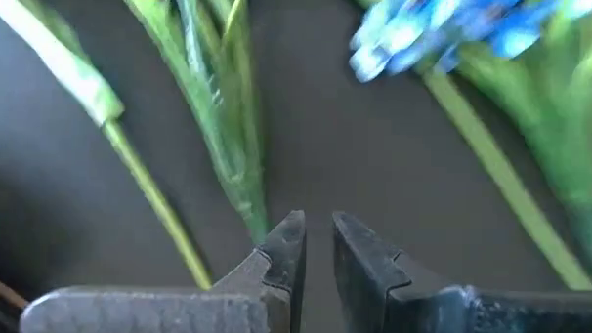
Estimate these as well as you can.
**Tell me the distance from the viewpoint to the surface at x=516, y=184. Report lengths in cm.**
approximately 19.4 centimetres

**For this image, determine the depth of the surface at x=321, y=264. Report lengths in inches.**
approximately 7.2 inches

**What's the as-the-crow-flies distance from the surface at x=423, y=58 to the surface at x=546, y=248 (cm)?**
approximately 15.8 centimetres

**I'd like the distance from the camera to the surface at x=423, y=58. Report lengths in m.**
approximately 0.158 metres

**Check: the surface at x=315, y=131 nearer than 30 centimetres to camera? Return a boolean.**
true

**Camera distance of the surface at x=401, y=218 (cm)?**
approximately 18.8 centimetres

